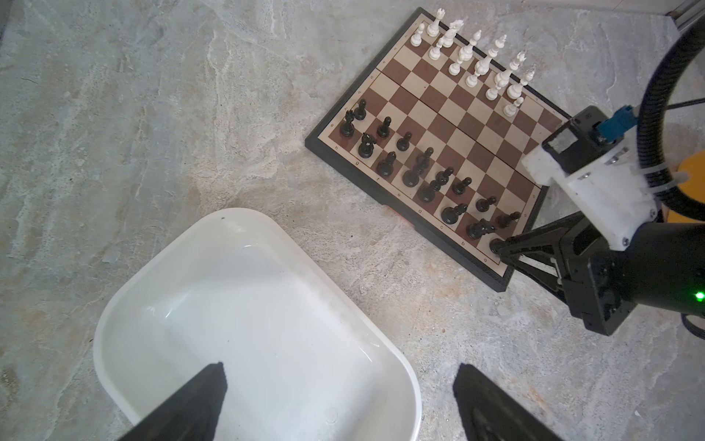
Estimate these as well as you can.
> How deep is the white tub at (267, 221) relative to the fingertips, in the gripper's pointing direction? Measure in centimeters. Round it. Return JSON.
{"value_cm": 14}
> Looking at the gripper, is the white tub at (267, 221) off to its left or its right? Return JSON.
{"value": "left"}
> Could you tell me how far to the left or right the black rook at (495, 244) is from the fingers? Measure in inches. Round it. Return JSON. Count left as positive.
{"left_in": -7}
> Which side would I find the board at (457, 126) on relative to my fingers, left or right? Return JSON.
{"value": "right"}
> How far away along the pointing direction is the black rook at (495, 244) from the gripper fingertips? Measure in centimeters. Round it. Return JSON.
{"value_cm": 19}
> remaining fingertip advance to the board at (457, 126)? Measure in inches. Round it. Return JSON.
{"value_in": 12}
